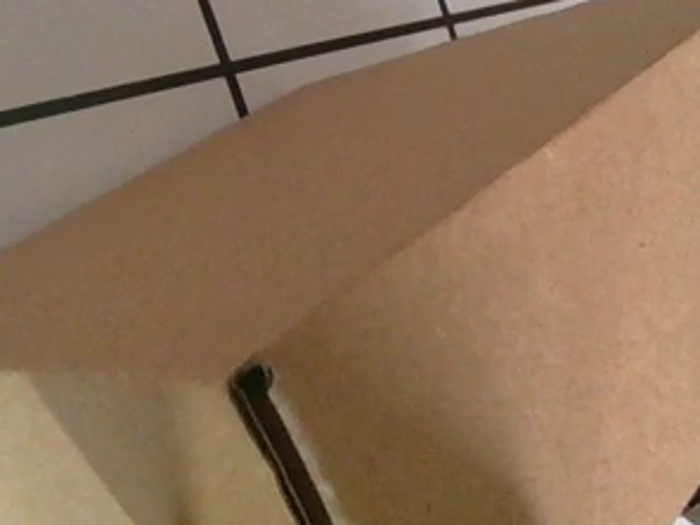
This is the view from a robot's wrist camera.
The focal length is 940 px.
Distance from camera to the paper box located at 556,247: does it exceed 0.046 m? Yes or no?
yes

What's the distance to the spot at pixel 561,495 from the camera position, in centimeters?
9.8 cm

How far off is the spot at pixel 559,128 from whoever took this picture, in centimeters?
11.3 cm

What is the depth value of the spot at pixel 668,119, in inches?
5.0 in

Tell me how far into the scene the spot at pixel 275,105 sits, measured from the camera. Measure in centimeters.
27.1 cm

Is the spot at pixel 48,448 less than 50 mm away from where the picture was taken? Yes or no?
no

